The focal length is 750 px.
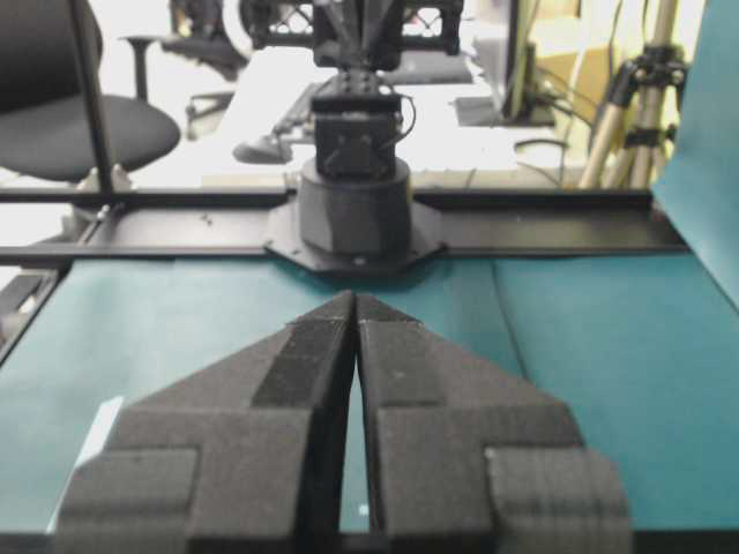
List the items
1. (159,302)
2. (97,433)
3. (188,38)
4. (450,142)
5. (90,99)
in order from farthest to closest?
1. (188,38)
2. (450,142)
3. (90,99)
4. (159,302)
5. (97,433)

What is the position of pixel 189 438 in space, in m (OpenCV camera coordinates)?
(-0.019, 0.017, 0.083)

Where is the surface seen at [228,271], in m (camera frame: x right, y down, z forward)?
(-0.142, -0.017, 0.778)

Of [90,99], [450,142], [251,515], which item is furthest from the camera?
[450,142]

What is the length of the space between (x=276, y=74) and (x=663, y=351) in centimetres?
101.1

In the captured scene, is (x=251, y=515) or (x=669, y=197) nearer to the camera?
(x=251, y=515)

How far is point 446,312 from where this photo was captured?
0.700m

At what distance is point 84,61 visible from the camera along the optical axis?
80.2 centimetres

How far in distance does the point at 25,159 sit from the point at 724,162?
124.8cm

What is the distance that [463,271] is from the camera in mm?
769

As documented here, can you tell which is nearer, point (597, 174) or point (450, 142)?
point (597, 174)

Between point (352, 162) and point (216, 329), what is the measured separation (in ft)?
0.668

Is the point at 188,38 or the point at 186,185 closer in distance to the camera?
the point at 186,185

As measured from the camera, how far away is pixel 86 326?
685 mm

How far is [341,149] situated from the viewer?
2.338 ft

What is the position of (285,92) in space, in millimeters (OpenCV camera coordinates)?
(-141, -349, 1345)

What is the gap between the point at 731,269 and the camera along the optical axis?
73.2 centimetres

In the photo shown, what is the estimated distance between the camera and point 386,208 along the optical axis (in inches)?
28.94

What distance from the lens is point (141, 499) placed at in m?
0.078

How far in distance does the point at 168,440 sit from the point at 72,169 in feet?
4.815

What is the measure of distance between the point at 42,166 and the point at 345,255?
0.918 metres

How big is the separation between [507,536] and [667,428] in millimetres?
541

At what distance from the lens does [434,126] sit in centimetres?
122.5
